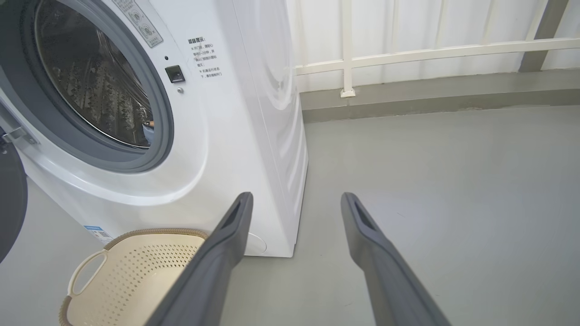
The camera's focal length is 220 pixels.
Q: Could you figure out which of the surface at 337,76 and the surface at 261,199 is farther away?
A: the surface at 337,76
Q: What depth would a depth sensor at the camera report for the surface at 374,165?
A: 75.7 centimetres
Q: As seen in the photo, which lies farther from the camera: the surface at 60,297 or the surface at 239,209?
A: the surface at 60,297
